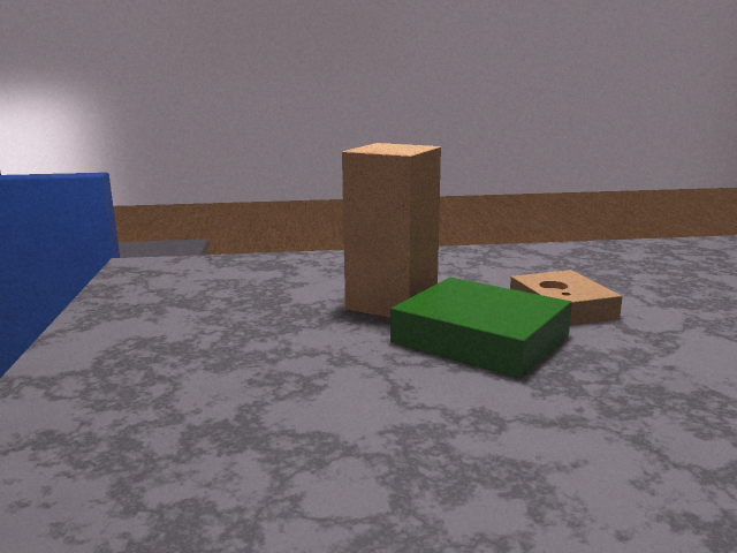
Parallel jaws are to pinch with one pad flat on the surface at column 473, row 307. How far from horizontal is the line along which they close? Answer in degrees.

90

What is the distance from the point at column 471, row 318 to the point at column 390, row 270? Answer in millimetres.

115

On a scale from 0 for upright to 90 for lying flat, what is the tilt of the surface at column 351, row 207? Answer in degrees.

0

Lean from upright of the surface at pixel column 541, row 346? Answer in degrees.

0

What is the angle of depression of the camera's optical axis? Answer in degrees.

18

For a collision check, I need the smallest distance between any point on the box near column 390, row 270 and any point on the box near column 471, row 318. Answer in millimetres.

14

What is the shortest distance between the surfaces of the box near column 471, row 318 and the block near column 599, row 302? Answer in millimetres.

10

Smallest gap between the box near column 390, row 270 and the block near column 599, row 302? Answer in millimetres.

82

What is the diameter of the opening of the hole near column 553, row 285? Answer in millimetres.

30

